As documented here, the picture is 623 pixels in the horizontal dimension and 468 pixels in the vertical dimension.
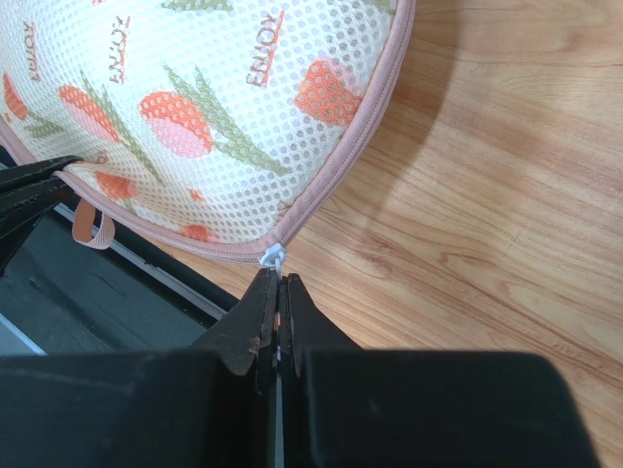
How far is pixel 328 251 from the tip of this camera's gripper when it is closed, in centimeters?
5.2

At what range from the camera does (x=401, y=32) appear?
12.5 centimetres

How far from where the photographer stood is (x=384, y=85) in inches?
5.09

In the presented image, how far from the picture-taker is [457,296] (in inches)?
6.93

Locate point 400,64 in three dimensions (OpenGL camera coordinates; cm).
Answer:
(2.7, 5.2, -13.0)

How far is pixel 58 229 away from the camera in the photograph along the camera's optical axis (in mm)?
283

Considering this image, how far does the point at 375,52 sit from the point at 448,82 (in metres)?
0.045

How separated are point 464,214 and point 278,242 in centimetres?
7.4

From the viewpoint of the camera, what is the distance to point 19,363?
0.106 ft

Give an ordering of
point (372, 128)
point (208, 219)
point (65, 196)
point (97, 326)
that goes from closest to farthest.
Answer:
point (372, 128) < point (208, 219) < point (65, 196) < point (97, 326)

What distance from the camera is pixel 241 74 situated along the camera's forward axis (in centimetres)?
13.5

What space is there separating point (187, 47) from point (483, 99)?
0.106 m

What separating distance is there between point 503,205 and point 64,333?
1.011ft

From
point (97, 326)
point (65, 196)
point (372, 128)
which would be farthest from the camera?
point (97, 326)

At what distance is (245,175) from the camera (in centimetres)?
14.4

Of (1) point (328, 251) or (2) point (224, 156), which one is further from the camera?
(1) point (328, 251)

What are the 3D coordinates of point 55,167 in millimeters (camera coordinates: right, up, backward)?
(-109, 28, -170)

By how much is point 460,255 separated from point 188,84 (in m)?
0.122

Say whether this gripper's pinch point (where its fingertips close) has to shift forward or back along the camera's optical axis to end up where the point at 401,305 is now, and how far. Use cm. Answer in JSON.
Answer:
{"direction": "forward", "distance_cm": 3.9}

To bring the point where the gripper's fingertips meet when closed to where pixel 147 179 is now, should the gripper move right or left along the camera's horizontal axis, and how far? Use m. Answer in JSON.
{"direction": "left", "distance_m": 0.054}

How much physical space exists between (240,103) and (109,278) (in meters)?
0.188

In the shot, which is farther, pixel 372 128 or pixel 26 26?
pixel 26 26

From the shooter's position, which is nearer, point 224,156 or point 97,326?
point 224,156

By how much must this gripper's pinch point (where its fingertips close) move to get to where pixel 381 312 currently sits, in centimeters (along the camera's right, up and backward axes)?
(4.2, -1.9, -4.3)

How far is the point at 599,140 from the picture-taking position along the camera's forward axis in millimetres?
143

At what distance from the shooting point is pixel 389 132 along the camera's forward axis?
0.560ft

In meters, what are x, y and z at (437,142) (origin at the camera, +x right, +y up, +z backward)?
(0.048, 0.035, -0.164)
